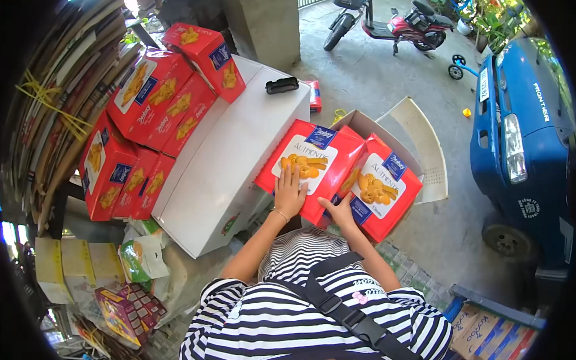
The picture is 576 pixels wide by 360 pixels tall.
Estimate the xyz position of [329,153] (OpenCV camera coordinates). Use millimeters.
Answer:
(119, -75, 531)

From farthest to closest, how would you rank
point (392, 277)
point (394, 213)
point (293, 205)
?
point (394, 213), point (293, 205), point (392, 277)

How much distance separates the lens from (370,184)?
0.577 metres

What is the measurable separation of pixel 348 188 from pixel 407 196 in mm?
242

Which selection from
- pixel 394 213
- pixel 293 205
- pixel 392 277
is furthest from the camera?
pixel 394 213

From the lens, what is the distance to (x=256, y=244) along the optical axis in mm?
424

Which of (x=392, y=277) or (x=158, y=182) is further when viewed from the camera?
(x=158, y=182)

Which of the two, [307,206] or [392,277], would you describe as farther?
[307,206]

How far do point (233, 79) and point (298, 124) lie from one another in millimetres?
274

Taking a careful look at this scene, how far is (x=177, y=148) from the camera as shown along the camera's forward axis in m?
0.592

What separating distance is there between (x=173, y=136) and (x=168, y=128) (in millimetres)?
48

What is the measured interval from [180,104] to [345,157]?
522 millimetres

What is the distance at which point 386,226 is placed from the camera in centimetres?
55.7

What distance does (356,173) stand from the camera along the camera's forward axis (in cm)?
52.9

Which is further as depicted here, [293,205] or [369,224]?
[369,224]

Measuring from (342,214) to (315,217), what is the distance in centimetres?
7.1

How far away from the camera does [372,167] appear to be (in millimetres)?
583

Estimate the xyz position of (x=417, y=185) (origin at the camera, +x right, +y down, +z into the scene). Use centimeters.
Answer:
(45.3, 1.9, 55.6)

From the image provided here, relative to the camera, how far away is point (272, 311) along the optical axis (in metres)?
0.185

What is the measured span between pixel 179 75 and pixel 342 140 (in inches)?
20.26

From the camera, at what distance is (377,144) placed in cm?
59.4

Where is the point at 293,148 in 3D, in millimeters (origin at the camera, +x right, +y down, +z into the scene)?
(17, -101, 601)

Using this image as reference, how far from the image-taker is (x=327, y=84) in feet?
4.978
